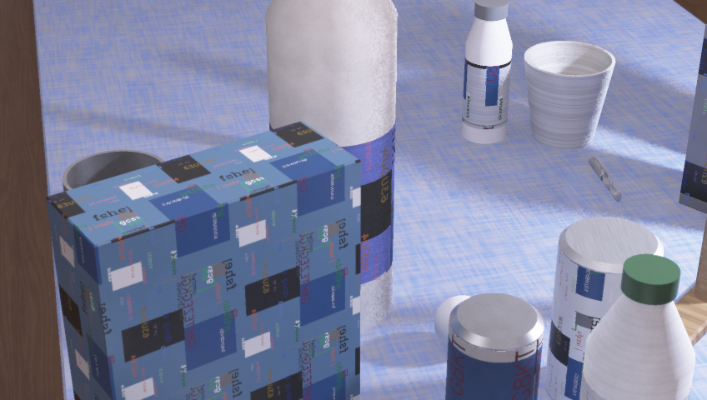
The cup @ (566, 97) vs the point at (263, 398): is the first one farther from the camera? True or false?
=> true
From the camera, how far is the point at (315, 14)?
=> 78.5 centimetres
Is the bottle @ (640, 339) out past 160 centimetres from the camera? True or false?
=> false
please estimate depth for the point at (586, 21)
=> 143.8 centimetres
